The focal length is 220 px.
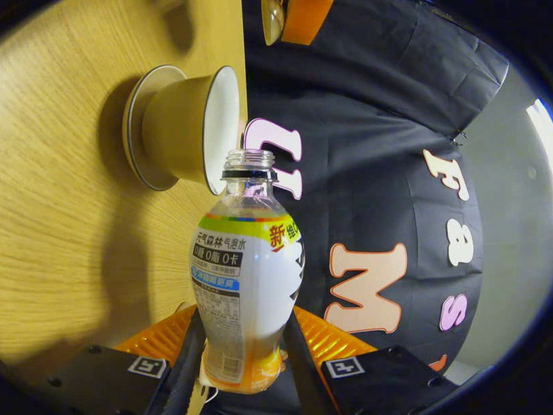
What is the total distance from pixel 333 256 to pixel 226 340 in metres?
0.64

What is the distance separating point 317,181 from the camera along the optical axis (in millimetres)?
865

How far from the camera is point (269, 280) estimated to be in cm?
9.3

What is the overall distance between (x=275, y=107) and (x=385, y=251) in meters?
0.80

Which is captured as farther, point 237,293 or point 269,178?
point 269,178

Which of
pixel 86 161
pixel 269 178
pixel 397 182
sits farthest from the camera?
pixel 397 182

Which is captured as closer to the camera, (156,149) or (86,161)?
(86,161)

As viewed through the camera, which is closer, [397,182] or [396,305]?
[396,305]

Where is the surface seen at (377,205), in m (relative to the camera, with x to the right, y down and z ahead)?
(0.409, -0.009, 0.808)

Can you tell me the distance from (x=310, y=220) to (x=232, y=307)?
709 mm

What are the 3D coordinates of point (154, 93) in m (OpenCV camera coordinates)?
(-0.061, -0.069, 0.085)

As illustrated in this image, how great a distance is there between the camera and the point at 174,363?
2.42 inches

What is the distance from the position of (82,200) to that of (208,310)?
0.09 m

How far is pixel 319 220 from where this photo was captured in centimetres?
78.5

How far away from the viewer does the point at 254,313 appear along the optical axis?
93mm

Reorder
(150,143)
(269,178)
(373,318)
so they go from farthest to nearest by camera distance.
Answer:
(373,318)
(269,178)
(150,143)

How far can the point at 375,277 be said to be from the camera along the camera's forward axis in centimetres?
66.1

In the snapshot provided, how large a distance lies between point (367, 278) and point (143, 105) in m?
0.77

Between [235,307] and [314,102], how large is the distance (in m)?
0.99

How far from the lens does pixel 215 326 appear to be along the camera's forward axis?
0.10 meters

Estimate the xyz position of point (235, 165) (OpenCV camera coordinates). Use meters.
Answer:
(-0.021, -0.025, 0.110)

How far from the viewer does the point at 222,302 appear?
3.61 inches

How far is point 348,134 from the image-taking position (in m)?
0.93
